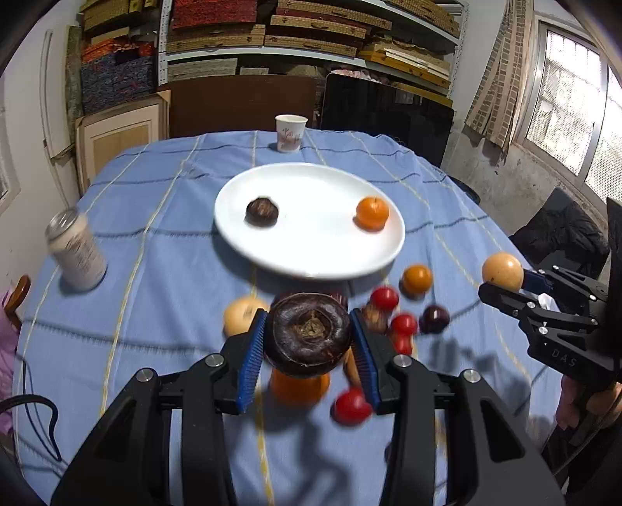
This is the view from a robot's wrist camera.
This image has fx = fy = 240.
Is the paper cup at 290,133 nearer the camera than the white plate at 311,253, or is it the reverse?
white plate
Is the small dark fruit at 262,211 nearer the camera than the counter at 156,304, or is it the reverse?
counter
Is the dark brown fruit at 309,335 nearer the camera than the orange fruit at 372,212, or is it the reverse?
dark brown fruit
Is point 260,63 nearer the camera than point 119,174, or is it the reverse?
point 119,174
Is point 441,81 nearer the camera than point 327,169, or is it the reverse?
point 327,169
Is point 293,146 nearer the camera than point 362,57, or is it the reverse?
point 293,146
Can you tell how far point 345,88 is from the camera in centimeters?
106.6
